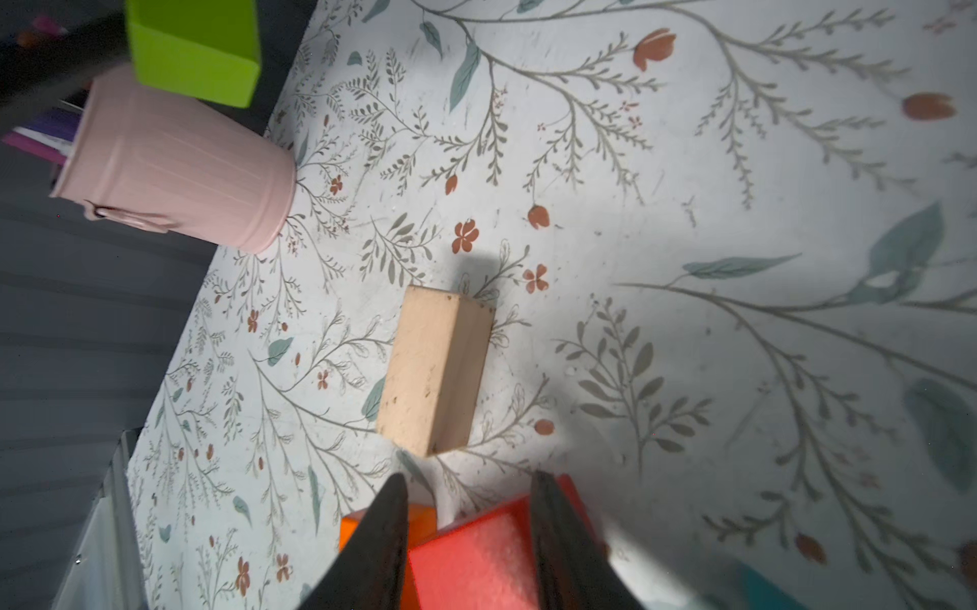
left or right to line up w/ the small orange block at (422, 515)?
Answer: left
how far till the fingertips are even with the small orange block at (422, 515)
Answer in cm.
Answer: 3.2
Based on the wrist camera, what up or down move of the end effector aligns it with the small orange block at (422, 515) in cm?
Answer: down 5.8
